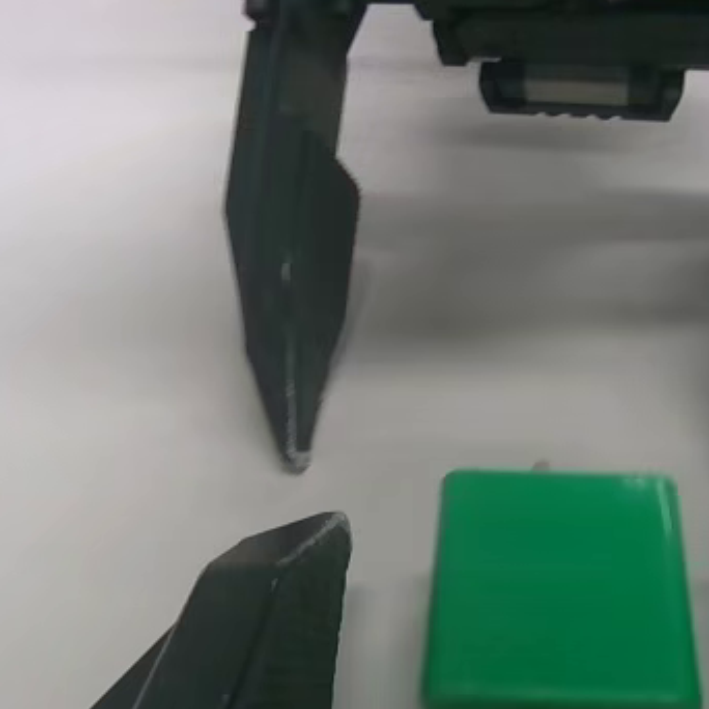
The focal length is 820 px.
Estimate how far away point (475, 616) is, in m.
0.09
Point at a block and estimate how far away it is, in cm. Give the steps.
Location: (558, 618)
Opposite edges: (429, 623), (692, 630)
Size in pixels = √((692 − 429)² + (630 − 623)²) = 263 px
Real size ≈ 2.7 cm
Depth = focal length × real size / size in pixels = 820 × 2.7 / 263 = 8.4 cm
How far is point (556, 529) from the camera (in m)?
0.09
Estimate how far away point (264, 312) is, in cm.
12.1
